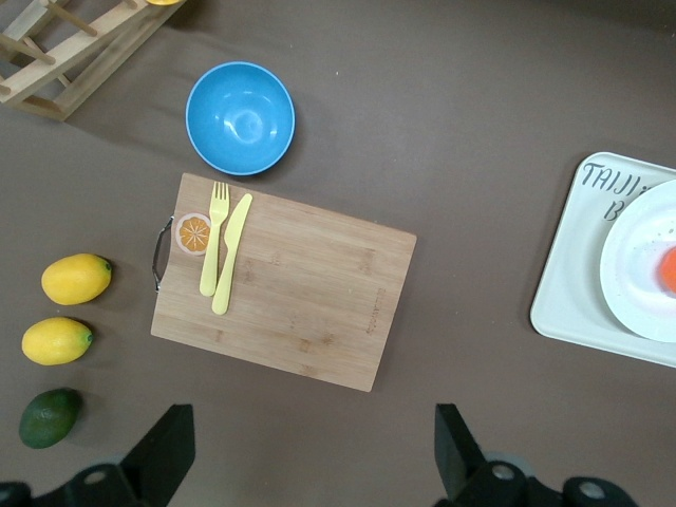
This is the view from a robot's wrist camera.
- camera depth of the tray at pixel (571, 312): 58.1 cm.
- the orange at pixel (193, 227) - width: 4.7 cm.
- straight-line distance the orange at pixel (193, 227) to the plate at pixel (641, 237): 61.8 cm.
